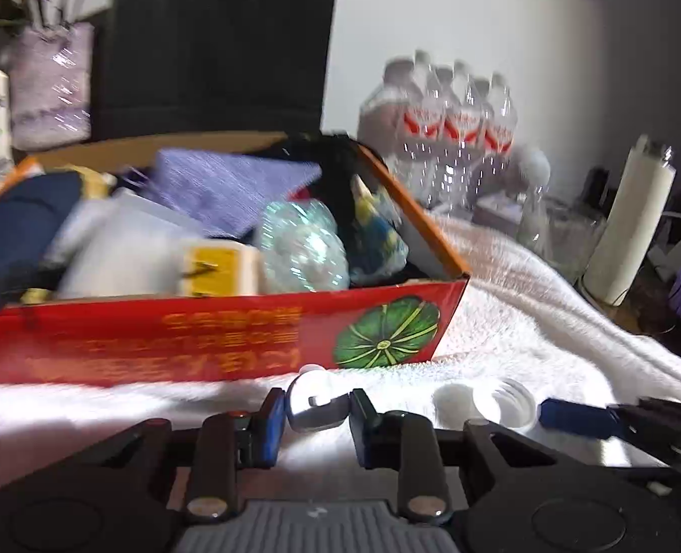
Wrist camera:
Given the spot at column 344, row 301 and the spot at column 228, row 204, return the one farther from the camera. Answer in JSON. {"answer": "spot at column 228, row 204"}
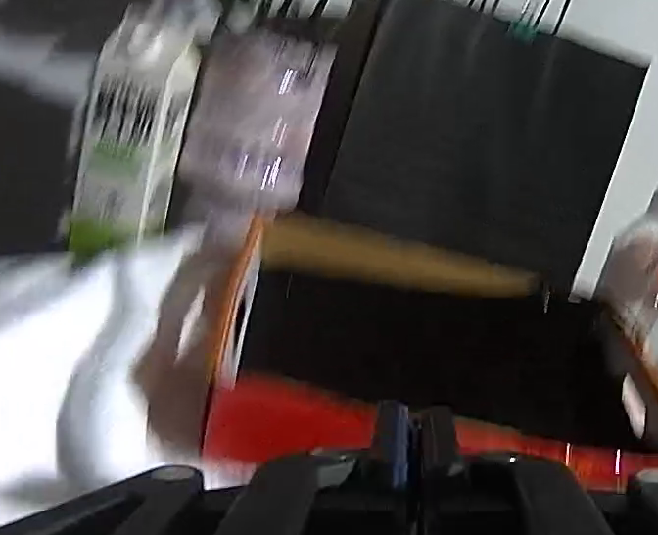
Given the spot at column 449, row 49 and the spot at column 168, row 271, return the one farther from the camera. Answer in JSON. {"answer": "spot at column 449, row 49"}
